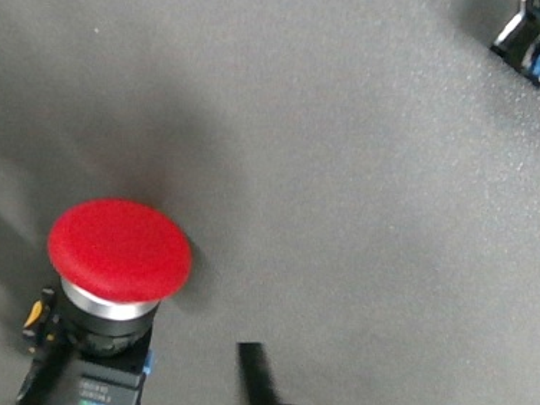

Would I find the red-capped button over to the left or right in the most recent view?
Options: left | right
left
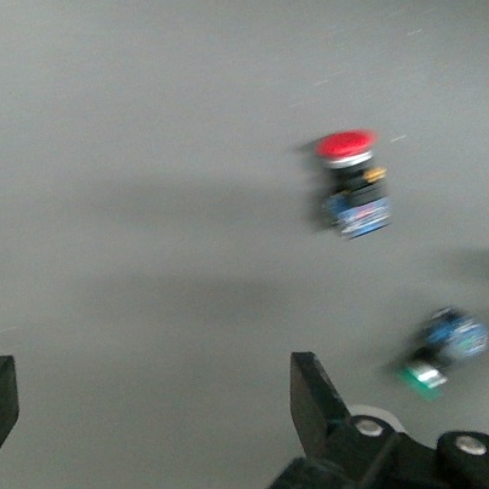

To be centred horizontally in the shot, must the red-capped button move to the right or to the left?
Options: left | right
left
